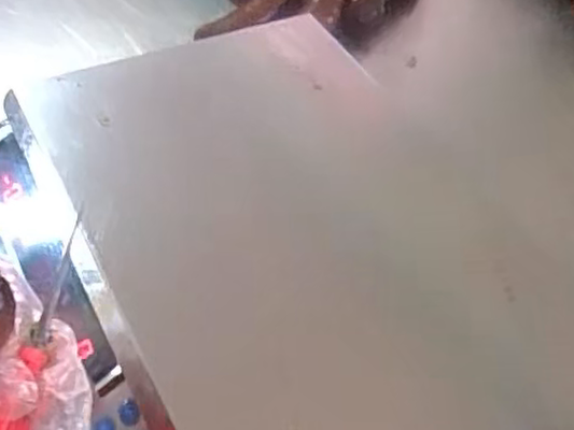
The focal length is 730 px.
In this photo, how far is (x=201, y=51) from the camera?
0.553m

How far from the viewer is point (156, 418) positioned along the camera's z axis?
1.268 feet

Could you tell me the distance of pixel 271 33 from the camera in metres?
0.579

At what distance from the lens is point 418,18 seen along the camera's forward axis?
33.69 inches

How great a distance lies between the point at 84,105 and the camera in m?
0.477

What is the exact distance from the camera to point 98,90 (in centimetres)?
48.1
